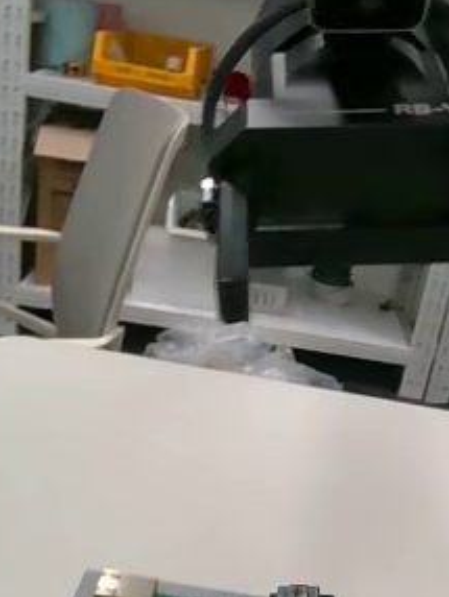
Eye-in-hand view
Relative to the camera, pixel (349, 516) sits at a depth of 71.7 cm.
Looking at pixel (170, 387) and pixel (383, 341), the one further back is pixel (383, 341).
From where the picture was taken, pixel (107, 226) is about 125.7 cm away.
